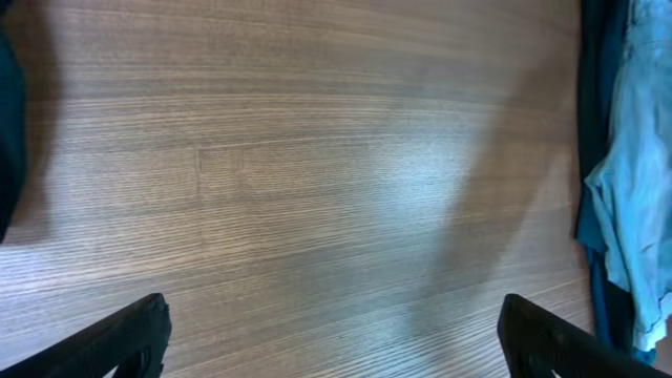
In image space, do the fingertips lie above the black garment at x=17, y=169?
No
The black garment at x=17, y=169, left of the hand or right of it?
Left
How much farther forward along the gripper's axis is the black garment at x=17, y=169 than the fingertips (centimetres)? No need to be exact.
Approx. 13 cm
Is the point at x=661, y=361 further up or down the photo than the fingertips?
Down
